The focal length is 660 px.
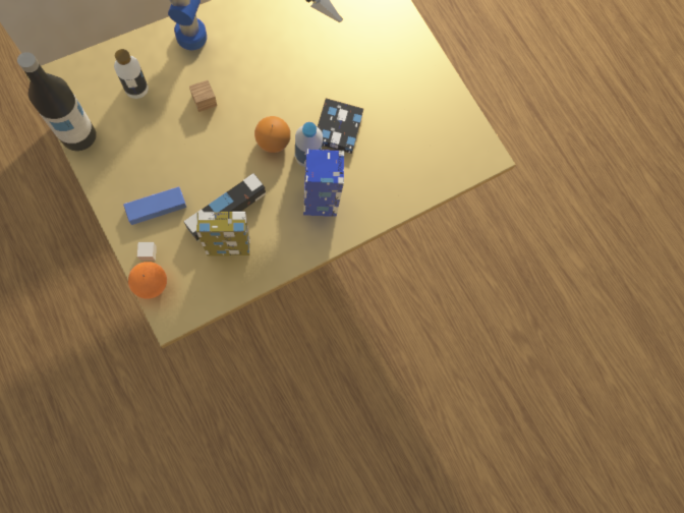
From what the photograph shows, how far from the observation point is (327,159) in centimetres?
129.2

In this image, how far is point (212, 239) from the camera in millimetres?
1313

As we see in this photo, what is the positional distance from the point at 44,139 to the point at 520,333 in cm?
164.6

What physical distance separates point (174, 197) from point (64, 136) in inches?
9.98

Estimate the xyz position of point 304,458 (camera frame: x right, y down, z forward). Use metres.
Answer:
(-0.109, 0.596, 1.941)

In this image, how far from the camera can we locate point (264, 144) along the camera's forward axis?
1.449 m

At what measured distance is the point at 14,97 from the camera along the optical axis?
2171 millimetres

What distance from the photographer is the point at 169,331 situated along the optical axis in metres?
1.378

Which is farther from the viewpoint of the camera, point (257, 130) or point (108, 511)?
point (108, 511)

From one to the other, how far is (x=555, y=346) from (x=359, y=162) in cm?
100.6

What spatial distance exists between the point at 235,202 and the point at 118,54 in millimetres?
386

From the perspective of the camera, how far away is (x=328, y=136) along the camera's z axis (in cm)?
149.8

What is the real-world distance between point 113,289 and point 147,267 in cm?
75.3

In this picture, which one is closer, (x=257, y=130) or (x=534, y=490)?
(x=257, y=130)

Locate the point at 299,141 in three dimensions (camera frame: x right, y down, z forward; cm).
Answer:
(-9.0, -24.4, 140.5)

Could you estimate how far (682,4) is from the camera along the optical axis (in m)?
2.497

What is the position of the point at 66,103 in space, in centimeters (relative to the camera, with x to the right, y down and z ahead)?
(-53.3, -29.7, 130.0)

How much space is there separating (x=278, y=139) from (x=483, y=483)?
121.5 cm

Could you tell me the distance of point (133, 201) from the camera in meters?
1.419

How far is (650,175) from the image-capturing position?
7.500 ft
